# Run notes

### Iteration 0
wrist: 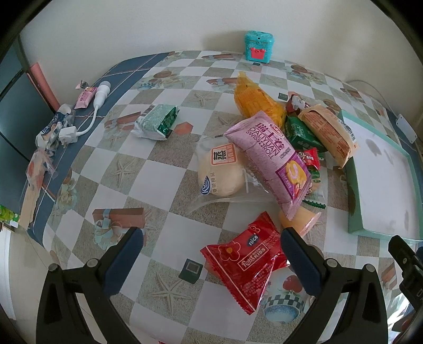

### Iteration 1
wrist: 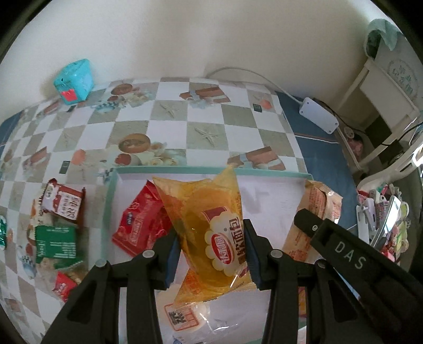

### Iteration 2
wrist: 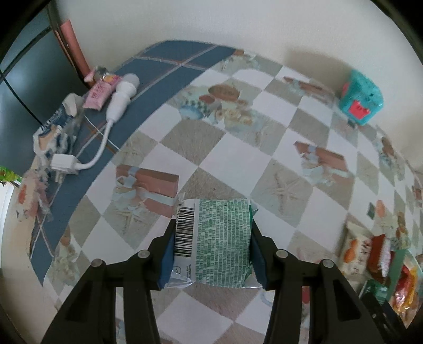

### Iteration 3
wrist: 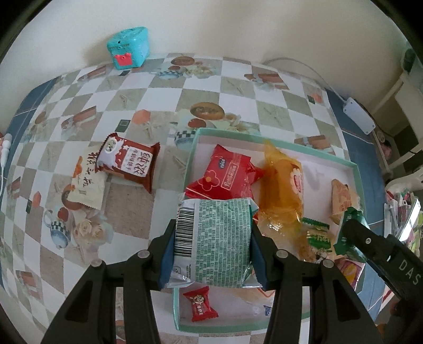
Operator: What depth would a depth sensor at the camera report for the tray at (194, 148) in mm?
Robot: 189
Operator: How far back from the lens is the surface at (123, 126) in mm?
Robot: 216
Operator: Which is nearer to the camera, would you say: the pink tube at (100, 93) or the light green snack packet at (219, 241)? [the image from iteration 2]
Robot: light green snack packet
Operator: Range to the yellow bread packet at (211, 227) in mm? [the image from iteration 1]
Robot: 94
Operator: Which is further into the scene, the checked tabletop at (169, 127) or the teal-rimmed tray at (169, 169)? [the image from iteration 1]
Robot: checked tabletop
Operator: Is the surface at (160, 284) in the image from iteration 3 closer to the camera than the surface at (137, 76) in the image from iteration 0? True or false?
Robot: true
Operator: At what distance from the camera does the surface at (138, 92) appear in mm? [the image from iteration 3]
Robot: 244
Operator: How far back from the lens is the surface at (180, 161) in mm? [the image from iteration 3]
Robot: 206
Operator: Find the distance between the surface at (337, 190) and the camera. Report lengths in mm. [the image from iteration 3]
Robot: 198
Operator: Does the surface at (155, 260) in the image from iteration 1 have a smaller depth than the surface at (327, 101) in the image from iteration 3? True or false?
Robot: true
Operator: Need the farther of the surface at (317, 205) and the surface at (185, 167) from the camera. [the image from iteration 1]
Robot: surface at (185, 167)
